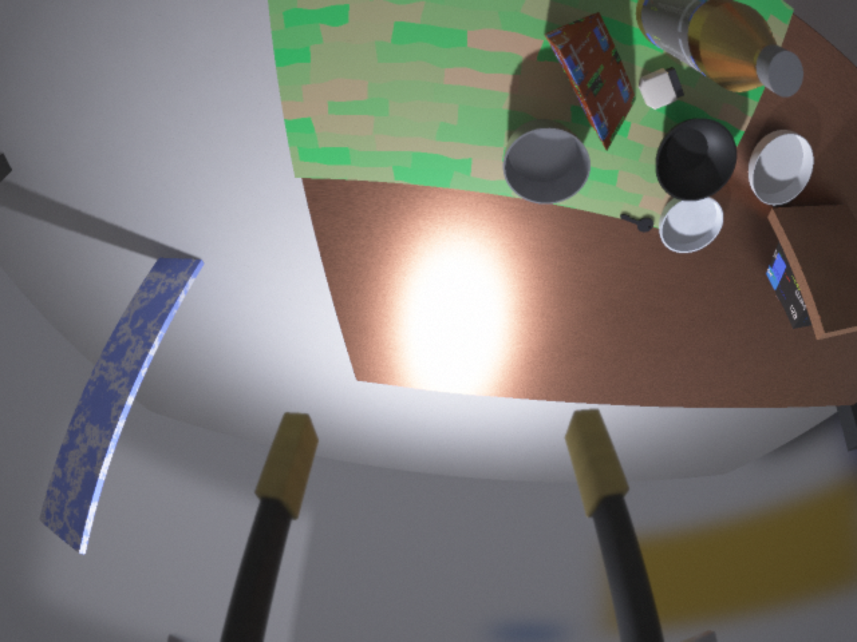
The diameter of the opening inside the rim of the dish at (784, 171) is 4.1 in.
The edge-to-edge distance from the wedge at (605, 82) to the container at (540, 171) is 0.7 in.
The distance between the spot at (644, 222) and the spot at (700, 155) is 4.6 in.
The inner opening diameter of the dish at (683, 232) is 3.5 in.
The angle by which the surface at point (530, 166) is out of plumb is 90°.
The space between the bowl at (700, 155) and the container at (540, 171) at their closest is 3.0 in.
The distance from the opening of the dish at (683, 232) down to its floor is 0.5 in.
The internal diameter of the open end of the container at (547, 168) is 3.4 in.
